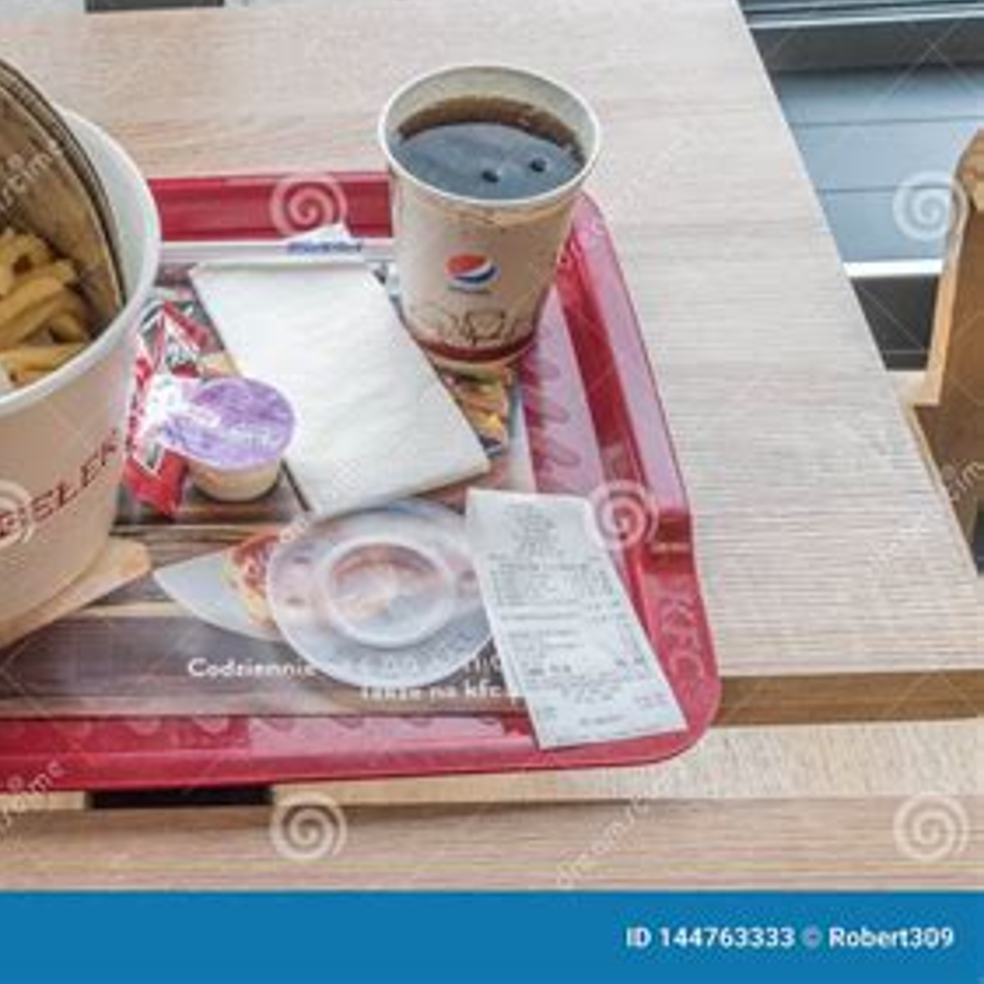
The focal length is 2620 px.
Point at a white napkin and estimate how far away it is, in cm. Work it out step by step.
Position in the image: (341, 379)
Opposite edges: (243, 264), (435, 488)
Apparent size = √((435 - 243)² + (488 - 264)²) = 295 px
Actual size ≈ 12.5 cm
Distance from the camera = focal length × actual size / apparent size = 2620 × 12.5 / 295 = 111.0 cm
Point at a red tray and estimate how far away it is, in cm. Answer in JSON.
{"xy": [180, 754], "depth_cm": 99.2}
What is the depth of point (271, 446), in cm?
106.8
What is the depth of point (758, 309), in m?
1.146
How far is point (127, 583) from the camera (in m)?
1.043
